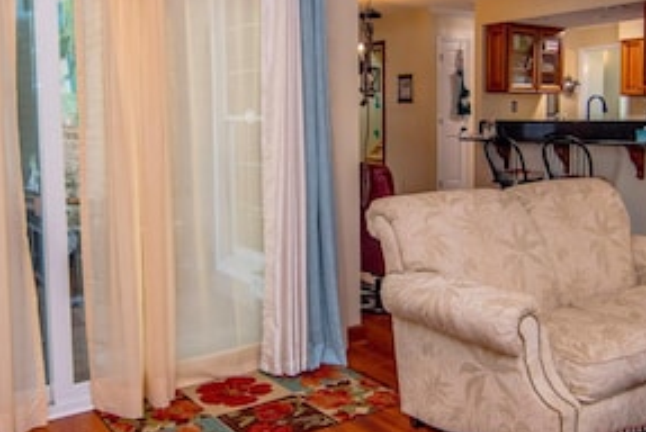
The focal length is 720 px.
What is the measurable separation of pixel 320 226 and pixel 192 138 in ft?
2.46

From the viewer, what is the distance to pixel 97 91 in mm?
2941

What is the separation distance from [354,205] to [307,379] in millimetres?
903

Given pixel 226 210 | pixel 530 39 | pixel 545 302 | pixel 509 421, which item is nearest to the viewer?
pixel 509 421

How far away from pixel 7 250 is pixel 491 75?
19.4 ft

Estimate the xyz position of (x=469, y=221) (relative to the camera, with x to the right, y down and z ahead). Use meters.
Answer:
(0.59, 0.02, 2.82)

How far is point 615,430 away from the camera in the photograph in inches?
93.5

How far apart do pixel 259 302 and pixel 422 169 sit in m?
5.72

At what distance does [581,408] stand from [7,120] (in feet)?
7.48

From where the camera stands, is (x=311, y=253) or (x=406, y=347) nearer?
(x=406, y=347)

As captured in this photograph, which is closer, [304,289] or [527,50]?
[304,289]

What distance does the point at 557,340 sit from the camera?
2388 mm

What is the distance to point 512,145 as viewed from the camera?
6967mm

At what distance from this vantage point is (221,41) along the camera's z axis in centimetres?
324

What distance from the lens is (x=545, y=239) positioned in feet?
9.82

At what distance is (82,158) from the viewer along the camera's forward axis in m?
2.98

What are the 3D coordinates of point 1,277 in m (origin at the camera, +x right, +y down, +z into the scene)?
(-1.18, 0.22, 2.75)

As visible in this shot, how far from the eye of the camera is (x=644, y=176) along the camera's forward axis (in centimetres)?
606

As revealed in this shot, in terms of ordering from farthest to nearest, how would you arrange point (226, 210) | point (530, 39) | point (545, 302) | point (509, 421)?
point (530, 39)
point (226, 210)
point (545, 302)
point (509, 421)

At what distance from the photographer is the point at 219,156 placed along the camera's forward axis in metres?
3.32

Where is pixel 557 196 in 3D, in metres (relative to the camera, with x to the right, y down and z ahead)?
(1.07, -0.09, 3.17)

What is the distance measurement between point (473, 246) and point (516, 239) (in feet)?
0.79

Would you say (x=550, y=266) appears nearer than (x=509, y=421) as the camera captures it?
No
